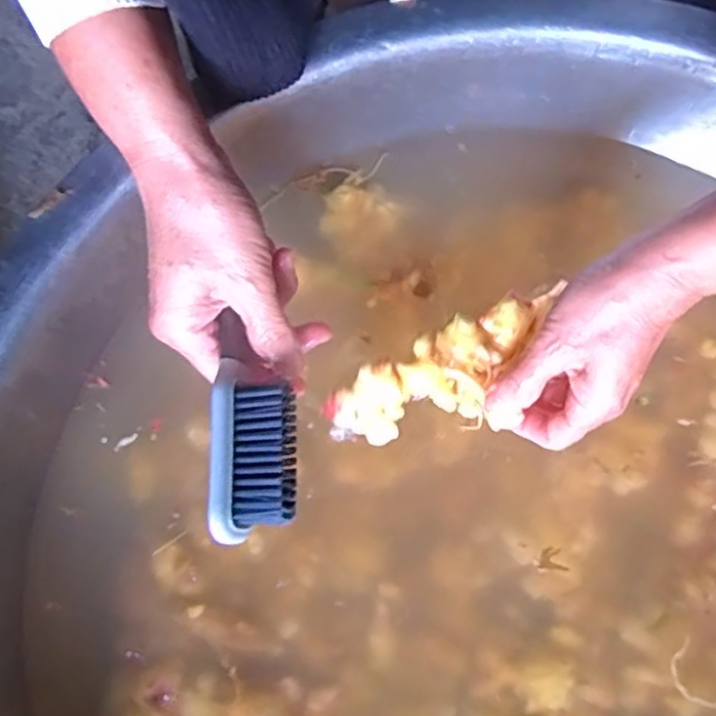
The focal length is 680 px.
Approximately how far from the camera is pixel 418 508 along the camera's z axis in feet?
1.483

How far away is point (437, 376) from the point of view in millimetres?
377

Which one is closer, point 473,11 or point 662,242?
point 662,242

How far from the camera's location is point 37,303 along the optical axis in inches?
13.92

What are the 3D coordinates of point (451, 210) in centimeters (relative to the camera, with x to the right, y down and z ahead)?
(6.5, -10.3, 47.9)

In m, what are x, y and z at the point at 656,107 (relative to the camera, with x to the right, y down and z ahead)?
(0.177, -0.148, 0.406)

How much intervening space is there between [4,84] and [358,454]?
16.61 inches

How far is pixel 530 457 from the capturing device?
0.455m

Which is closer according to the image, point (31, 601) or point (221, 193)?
point (221, 193)

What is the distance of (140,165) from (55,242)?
0.282 feet

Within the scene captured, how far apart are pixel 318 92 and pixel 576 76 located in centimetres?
15.3

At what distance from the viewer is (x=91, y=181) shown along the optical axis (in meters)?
0.356

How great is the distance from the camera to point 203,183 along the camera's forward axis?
0.966ft

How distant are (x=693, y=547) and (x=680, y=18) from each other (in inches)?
12.23

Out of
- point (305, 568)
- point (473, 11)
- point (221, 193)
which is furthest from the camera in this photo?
point (305, 568)

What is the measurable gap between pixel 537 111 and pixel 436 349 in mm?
182

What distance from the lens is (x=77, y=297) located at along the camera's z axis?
376 mm

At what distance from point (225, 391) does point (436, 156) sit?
24.6cm

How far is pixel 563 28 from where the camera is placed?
38.5 cm

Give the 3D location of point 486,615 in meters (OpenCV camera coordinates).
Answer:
(0.080, 0.159, 0.424)

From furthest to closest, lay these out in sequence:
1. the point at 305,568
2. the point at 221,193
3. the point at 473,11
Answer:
the point at 305,568 > the point at 473,11 > the point at 221,193

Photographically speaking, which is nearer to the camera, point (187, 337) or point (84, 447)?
point (187, 337)

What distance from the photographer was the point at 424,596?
0.433 m
